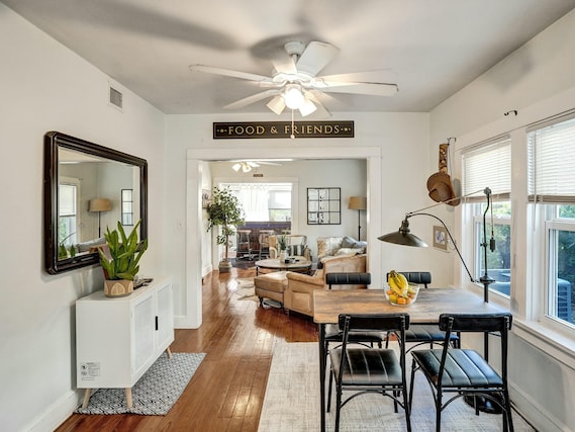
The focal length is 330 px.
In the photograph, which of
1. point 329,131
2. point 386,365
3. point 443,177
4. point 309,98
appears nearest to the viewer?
point 386,365

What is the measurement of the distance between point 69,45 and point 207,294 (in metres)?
4.12

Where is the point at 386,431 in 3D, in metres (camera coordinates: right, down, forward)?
(0.64, 1.39, 2.09)

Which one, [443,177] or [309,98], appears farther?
[443,177]

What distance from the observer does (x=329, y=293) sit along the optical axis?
8.40ft

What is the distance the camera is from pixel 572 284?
6.30ft

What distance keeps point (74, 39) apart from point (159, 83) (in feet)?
2.58

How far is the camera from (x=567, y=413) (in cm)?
180

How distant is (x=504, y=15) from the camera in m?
1.84

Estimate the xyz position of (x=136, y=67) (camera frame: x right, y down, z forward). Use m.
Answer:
(-1.19, -1.18, 2.66)

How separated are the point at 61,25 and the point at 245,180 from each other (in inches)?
227

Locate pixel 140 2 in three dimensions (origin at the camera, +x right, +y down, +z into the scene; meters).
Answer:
(-0.80, -1.16, 1.82)

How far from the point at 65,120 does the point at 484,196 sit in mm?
3256

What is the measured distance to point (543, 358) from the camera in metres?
1.99

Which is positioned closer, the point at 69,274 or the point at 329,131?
the point at 69,274

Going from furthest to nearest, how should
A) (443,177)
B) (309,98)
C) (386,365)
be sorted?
(443,177), (309,98), (386,365)

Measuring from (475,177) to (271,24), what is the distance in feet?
6.94

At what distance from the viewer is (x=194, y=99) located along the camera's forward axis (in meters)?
3.40

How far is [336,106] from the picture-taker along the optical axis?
3.60 meters

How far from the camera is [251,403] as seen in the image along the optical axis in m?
2.47

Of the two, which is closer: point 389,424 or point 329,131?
point 389,424

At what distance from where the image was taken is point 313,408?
7.78 ft

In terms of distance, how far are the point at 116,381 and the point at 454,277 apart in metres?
3.07
